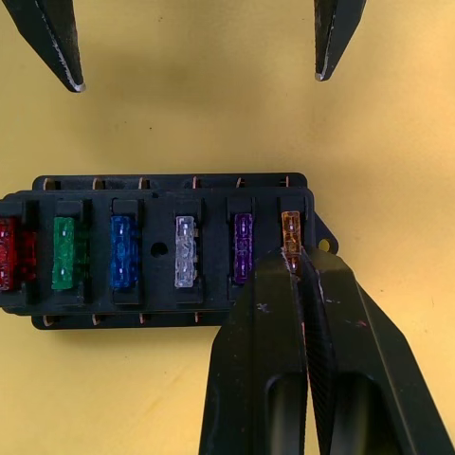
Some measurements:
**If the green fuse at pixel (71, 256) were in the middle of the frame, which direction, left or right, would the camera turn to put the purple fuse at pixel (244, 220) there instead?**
right

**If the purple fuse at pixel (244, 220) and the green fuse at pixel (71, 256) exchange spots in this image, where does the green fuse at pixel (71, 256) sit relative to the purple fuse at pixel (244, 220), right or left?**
right

